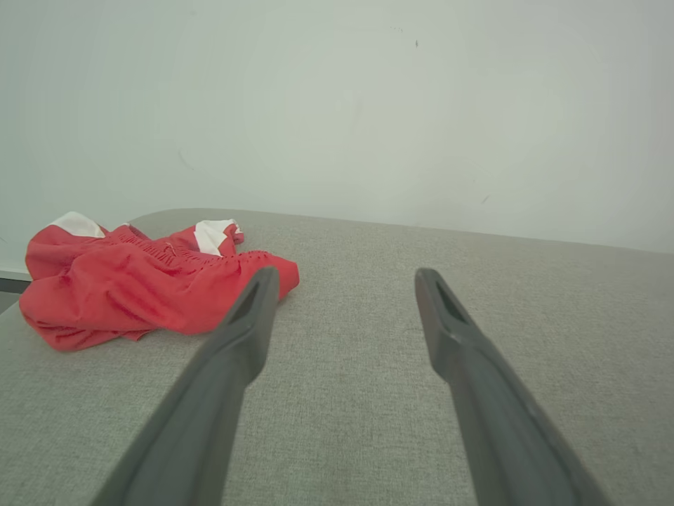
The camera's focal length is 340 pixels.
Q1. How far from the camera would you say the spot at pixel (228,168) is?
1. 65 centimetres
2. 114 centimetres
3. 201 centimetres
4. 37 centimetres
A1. 1

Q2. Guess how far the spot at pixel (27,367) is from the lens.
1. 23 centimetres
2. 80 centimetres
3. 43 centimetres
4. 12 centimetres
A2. 1

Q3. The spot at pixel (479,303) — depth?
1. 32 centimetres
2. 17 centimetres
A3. 1

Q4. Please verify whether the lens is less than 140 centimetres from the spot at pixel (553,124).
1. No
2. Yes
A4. 2

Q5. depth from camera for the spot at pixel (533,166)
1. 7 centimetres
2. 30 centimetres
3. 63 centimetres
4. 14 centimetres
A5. 3

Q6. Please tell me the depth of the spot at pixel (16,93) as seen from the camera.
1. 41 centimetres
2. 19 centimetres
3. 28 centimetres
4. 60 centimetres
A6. 4

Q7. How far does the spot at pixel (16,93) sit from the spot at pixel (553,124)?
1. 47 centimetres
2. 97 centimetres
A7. 2

